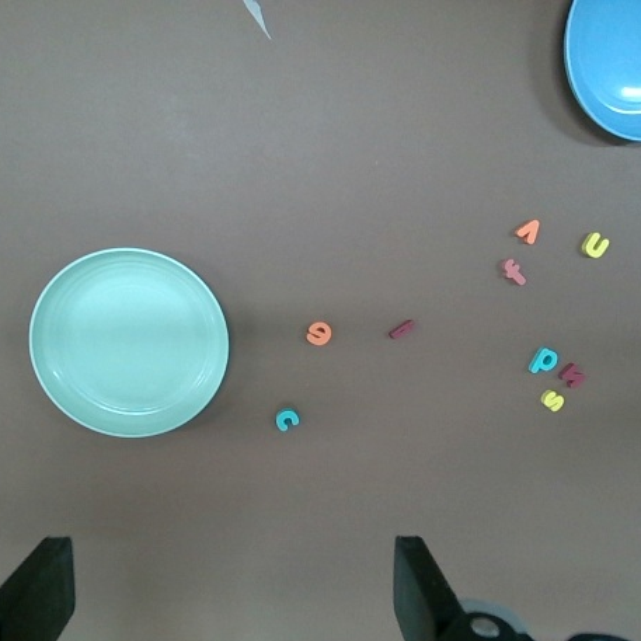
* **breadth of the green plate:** 0.200 m
